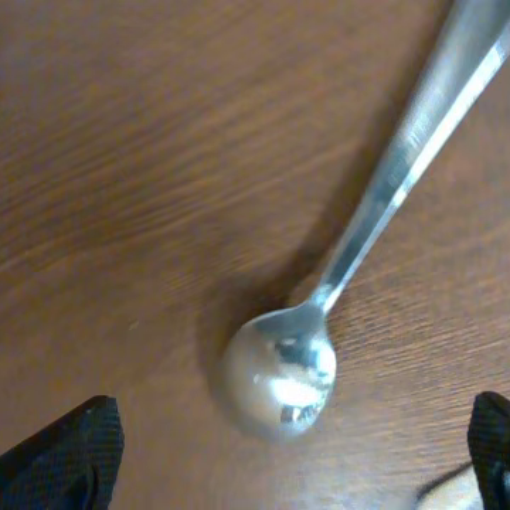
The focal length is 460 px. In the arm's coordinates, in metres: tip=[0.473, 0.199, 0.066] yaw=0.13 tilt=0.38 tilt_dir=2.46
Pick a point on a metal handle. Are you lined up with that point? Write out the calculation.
Metal handle: at (485, 26)
Where the gripper would land: (349, 314)
Offset right in the image ≈ 0.037 m
Offset up in the image ≈ 0.094 m
Image right, in the arm's axes = (cos(yaw), sin(yaw)) = (cos(0.13), sin(0.13)) = (0.992, 0.130)
Image up, in the arm's axes = (-sin(yaw), cos(yaw)) = (-0.130, 0.992)
Move = offset right · image right + offset up · image up = 0.037 · (0.992, 0.130) + 0.094 · (-0.130, 0.992) = (0.024, 0.098) m
Target = tip + move = (0.473, 0.199) + (0.024, 0.098) = (0.497, 0.297) m
Length of the move = √(0.024² + 0.098²) = 0.101 m
Lined up (within 0.02 m)? 0.101 ≥ 0.02, so no
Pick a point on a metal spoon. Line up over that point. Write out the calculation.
Metal spoon: at (279, 354)
Where the gripper would land: (349, 314)
Offset right in the image ≈ -0.022 m
Offset up in the image ≈ -0.010 m
Image right, in the arm's axes = (cos(yaw), sin(yaw)) = (cos(0.13), sin(0.13)) = (0.992, 0.130)
Image up, in the arm's axes = (-sin(yaw), cos(yaw)) = (-0.130, 0.992)
Move = offset right · image right + offset up · image up = -0.022 · (0.992, 0.130) + (-0.010) · (-0.130, 0.992) = (-0.021, -0.013) m
Target = tip + move = (0.473, 0.199) + (-0.021, -0.013) = (0.452, 0.186) m
Length of the move = √((-0.021)² + (-0.013)²) = 0.025 m
Lined up already (within 0.02 m)? 0.025 ≥ 0.02, so no
